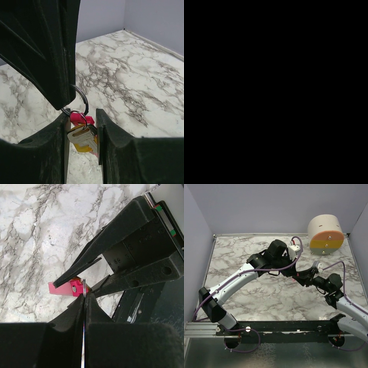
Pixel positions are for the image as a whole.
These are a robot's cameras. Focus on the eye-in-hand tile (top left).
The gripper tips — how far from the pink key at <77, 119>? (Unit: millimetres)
That's about 30 millimetres.
